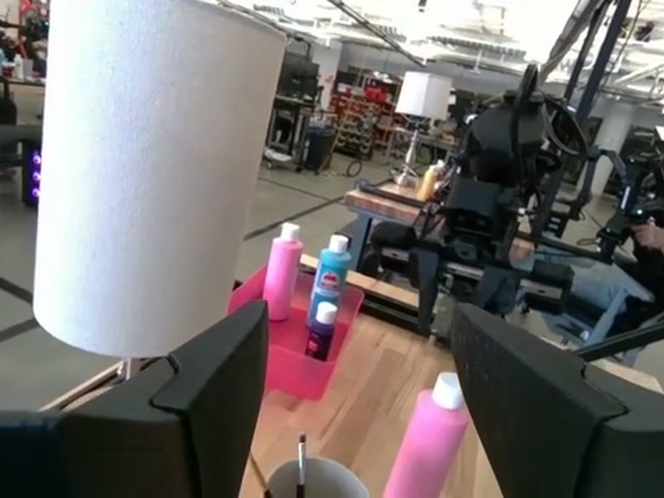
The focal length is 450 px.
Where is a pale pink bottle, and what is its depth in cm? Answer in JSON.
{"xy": [439, 421], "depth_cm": 39.0}
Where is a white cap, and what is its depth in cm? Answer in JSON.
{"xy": [446, 393], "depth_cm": 39.1}
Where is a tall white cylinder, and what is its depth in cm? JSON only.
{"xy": [159, 104], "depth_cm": 27.1}
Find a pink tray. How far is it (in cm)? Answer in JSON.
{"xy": [298, 374], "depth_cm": 57.5}
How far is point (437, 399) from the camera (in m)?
0.396
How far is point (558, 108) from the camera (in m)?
0.426
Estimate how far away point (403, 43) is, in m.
5.235
